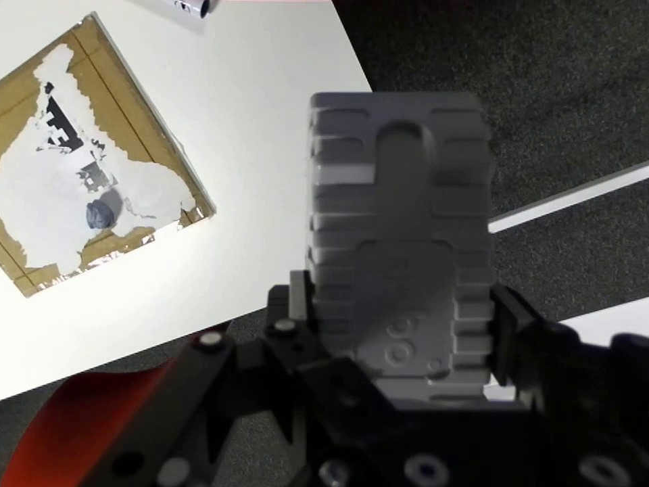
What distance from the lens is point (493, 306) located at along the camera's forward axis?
142 mm

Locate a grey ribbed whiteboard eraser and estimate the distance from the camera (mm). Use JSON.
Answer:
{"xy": [405, 202], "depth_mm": 140}

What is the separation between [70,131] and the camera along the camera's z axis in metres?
0.45

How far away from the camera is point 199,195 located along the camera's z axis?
464 mm

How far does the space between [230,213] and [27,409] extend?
1786mm

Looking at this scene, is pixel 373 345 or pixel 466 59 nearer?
pixel 373 345

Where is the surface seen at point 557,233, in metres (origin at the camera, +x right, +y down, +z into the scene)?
(0.587, -0.027, 1.203)

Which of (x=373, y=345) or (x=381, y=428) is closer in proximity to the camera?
(x=381, y=428)

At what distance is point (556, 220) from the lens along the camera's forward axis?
3.903 feet

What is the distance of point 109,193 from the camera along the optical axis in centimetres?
47.8

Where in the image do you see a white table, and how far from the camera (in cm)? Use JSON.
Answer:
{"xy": [259, 222], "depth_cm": 47.3}

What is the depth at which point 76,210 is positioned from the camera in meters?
0.49

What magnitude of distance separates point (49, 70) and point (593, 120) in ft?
3.56

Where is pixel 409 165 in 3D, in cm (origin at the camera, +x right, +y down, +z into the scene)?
(2.5, -2.3, 14.0)

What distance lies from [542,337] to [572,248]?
1.23 m

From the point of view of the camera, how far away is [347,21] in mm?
1048

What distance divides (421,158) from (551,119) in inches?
43.05

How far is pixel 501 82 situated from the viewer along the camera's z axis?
106.2cm
